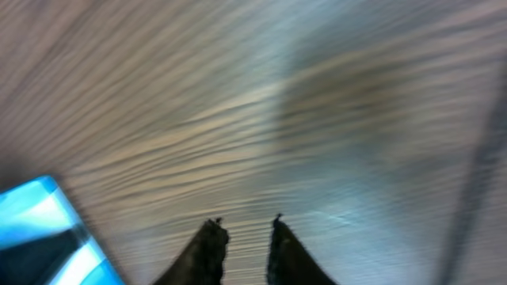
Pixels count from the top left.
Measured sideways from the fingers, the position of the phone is 175 mm to the left.
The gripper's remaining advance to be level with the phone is 89 mm.
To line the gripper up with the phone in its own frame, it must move 111 mm down.
